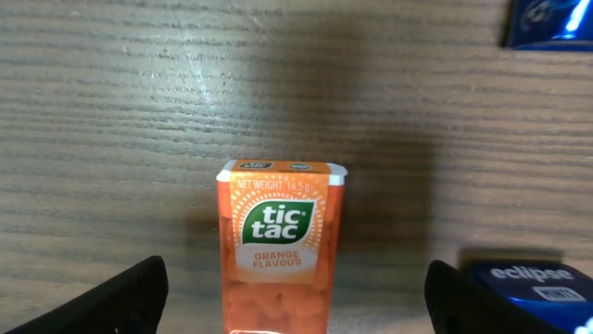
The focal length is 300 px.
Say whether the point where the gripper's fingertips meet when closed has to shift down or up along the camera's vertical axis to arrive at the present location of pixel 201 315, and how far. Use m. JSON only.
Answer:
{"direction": "down", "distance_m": 0.022}

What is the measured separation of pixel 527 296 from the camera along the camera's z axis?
97 mm

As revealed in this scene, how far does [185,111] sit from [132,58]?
0.073 feet

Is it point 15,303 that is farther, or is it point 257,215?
point 15,303

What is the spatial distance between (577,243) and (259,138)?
0.128 m

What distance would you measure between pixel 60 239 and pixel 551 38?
0.170 m

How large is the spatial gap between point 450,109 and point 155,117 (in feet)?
0.324

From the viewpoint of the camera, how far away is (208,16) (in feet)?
0.300

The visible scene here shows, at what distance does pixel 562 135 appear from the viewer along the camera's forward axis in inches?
4.13

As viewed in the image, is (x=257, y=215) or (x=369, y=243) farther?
(x=369, y=243)

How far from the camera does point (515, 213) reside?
0.366ft

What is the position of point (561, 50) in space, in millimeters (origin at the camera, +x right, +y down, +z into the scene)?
(88, -38, 97)

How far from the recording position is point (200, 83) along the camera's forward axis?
9.6 cm

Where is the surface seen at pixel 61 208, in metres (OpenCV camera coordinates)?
(-0.080, 0.014, 0.104)

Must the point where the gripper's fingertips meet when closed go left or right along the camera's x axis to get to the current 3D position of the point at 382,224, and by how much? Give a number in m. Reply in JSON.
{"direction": "right", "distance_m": 0.034}

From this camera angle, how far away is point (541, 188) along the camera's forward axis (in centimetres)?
11.0

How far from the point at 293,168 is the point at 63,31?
3.19 inches

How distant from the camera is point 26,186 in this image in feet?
0.332

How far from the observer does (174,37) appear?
0.092 meters

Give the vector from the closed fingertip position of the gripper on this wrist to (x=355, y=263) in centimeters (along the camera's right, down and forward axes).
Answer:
(2.5, 0.1, 1.8)

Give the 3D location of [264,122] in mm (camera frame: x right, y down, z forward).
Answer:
(-8, -15, 100)

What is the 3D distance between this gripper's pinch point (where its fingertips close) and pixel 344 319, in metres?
0.040

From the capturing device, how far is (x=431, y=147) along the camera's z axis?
0.104 meters

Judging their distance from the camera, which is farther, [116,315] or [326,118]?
[326,118]

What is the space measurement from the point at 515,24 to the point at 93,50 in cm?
13.1
